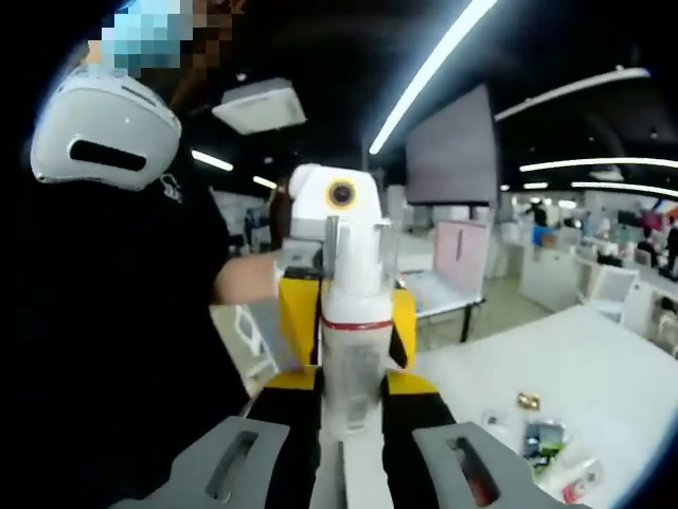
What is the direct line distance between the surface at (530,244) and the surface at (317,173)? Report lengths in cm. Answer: about 328.1 cm
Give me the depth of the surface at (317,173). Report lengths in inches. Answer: about 7.0 in
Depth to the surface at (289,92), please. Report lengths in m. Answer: about 1.756 m
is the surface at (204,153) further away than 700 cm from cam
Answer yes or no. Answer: no
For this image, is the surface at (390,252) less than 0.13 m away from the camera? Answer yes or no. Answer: yes
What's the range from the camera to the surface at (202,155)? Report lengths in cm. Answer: about 330.5 cm
